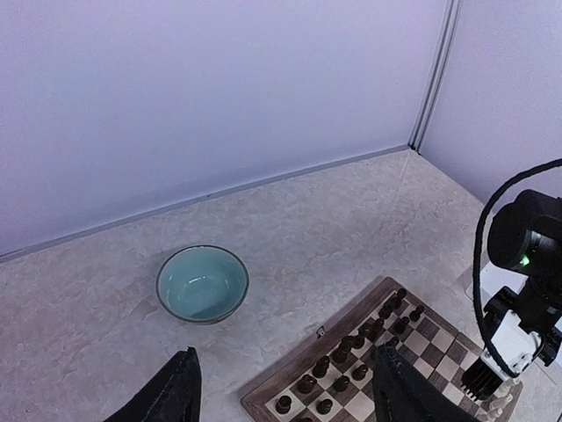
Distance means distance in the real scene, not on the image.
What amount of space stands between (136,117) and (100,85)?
84 millimetres

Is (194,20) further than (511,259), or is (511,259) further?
(194,20)

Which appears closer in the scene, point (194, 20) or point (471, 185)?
point (194, 20)

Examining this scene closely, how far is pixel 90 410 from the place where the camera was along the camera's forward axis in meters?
0.28

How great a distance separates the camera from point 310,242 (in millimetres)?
533

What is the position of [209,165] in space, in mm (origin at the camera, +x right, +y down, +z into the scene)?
(-143, -90, 595)

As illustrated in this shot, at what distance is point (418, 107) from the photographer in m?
0.81

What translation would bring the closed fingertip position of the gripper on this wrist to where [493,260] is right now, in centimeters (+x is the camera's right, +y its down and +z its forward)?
(17.9, -0.9, 12.5)

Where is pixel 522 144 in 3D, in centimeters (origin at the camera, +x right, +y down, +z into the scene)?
(59.6, -16.6, 59.8)

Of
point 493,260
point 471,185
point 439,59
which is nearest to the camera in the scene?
point 493,260

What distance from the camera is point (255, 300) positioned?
43.6cm

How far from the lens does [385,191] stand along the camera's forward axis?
66.9 centimetres

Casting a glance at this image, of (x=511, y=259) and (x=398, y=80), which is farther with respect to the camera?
(x=398, y=80)

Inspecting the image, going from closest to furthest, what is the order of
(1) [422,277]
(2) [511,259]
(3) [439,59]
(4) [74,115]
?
(2) [511,259] → (4) [74,115] → (1) [422,277] → (3) [439,59]

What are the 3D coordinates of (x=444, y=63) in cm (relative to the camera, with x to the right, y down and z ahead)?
(45.2, -40.9, 71.4)

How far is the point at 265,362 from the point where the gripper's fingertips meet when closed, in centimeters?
30.6

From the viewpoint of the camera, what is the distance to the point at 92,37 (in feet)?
1.11

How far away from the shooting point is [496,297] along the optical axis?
27.5 centimetres

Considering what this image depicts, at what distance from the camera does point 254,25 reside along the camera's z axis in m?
0.46

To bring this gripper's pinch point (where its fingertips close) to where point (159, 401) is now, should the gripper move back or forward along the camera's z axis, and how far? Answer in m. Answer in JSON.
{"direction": "back", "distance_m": 0.032}

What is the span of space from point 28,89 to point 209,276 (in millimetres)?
397

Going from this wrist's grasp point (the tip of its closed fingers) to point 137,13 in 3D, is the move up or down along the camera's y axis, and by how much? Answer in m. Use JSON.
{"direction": "up", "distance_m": 0.337}

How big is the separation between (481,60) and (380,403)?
849 mm

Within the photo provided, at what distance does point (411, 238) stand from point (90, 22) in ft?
2.15

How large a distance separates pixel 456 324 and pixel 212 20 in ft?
2.02

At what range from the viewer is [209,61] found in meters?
0.46

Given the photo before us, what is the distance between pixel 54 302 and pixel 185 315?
0.23 metres
